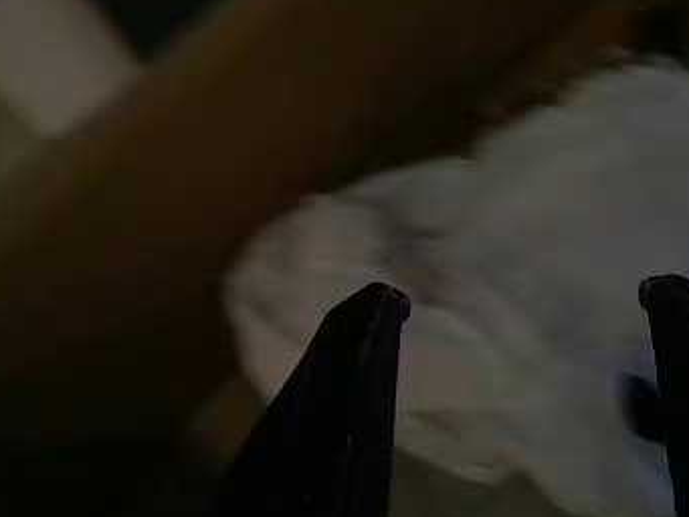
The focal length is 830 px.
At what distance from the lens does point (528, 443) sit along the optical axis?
0.907ft

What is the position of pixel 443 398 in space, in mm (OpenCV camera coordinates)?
(34, 47, 283)

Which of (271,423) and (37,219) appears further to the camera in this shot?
(37,219)

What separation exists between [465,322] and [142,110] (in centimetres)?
12.9

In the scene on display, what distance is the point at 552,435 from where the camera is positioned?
0.273 m

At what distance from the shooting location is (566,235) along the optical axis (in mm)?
267

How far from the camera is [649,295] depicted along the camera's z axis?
4.30 inches

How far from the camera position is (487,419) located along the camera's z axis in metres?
0.279

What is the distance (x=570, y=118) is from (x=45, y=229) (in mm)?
177

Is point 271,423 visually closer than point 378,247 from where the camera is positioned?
Yes

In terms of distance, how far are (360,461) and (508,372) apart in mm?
201

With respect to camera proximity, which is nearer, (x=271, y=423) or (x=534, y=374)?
(x=271, y=423)

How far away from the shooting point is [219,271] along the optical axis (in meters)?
0.350

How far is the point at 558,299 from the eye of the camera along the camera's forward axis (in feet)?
0.869

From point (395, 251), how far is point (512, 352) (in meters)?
0.051

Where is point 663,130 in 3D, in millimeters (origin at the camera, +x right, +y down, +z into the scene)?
(111, -45, 276)

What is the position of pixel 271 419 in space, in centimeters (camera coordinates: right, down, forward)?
(-0.7, 1.6, 8.5)

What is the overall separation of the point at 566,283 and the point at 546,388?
0.035m

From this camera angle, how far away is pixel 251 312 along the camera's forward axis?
28.9cm

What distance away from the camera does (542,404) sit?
270mm

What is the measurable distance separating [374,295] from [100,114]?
20.6 centimetres
